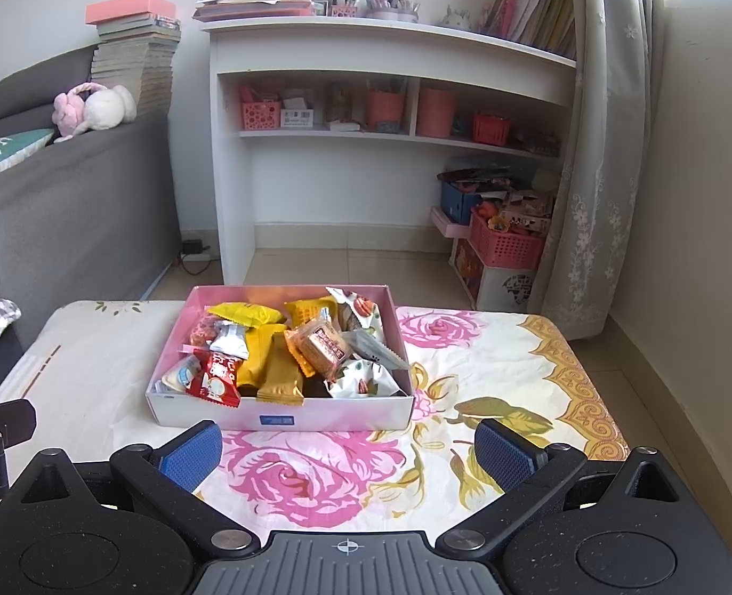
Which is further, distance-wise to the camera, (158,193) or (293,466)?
(158,193)

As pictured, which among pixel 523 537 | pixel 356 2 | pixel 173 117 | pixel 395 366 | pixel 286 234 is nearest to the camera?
pixel 523 537

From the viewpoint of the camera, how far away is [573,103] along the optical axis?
2.378 ft

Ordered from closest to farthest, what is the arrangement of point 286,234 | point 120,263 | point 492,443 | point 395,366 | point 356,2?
point 492,443 → point 395,366 → point 120,263 → point 356,2 → point 286,234

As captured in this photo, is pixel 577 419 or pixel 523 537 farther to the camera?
pixel 577 419

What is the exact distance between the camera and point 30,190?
1.567ft

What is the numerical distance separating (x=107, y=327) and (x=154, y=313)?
7.2 centimetres

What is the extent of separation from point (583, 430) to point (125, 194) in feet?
3.357

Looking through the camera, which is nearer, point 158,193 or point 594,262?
point 594,262

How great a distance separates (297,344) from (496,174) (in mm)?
998

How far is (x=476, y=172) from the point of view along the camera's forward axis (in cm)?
115.1

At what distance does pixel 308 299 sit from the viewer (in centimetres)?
50.0

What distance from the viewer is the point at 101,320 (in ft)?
1.549

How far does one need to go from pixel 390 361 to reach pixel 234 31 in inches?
29.46

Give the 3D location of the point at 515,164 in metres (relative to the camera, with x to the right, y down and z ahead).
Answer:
(0.478, -0.430, 1.162)

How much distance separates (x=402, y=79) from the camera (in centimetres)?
103.7

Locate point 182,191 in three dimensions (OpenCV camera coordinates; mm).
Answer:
(-604, -361, 1190)

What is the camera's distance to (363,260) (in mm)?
1351

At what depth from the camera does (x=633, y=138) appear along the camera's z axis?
73.1cm

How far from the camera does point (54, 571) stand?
3.4 cm

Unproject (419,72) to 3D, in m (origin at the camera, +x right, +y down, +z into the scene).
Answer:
(0.117, -0.484, 0.752)

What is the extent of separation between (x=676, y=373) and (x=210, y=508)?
3.375 feet

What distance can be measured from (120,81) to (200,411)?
36.96 inches
